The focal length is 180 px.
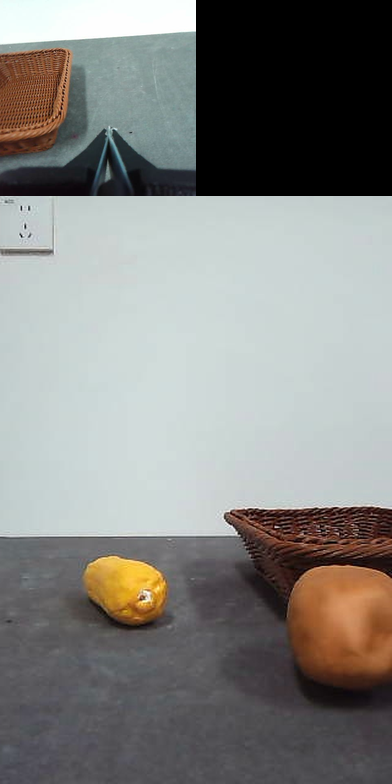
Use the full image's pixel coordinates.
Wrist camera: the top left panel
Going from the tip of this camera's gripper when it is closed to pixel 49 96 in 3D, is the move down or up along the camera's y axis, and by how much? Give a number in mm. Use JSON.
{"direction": "up", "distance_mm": 28}

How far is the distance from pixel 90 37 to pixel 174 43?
31.6cm

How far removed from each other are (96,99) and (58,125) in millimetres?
157

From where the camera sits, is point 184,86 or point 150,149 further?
point 184,86

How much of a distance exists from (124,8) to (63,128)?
0.533m

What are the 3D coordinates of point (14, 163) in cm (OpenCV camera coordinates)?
(-11.7, 9.1, 26.8)

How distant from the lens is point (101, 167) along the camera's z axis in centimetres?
9.1

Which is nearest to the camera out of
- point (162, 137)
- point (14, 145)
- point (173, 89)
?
point (14, 145)

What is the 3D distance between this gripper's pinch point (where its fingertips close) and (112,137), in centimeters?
2.2

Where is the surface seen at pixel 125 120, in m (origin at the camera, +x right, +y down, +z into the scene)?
(0.048, 0.039, 0.319)

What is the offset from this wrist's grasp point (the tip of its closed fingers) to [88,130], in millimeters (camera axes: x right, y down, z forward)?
(-24, 28, 174)

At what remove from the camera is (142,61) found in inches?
20.31

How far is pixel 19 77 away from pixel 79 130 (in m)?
0.240

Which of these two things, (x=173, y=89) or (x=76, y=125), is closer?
(x=76, y=125)

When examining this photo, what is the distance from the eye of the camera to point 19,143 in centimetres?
25.3

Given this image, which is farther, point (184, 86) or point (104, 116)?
point (184, 86)

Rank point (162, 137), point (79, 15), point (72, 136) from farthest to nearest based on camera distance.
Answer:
point (79, 15) > point (72, 136) > point (162, 137)

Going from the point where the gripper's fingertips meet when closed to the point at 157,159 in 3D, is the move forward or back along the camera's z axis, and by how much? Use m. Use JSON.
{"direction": "forward", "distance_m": 0.115}

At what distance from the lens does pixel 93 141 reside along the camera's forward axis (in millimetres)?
105

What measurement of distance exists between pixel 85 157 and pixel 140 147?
19.7cm

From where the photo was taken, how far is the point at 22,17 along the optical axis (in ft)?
2.240

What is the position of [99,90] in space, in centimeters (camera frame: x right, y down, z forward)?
(0.4, -1.6, 40.6)

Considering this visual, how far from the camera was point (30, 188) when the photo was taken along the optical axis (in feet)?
0.177

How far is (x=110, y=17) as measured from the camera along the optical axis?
0.681 metres

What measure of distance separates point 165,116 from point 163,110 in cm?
1.5

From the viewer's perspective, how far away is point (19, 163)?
0.877 ft

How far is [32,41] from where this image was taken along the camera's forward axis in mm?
738
